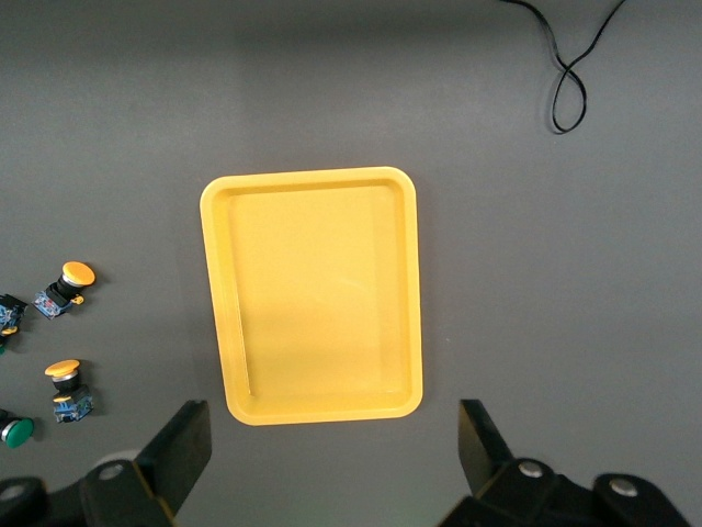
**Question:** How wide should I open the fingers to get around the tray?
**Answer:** 26.2 centimeters

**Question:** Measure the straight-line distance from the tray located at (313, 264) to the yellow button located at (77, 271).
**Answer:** 30.5 centimeters

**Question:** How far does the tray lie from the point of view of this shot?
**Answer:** 55.9 centimeters

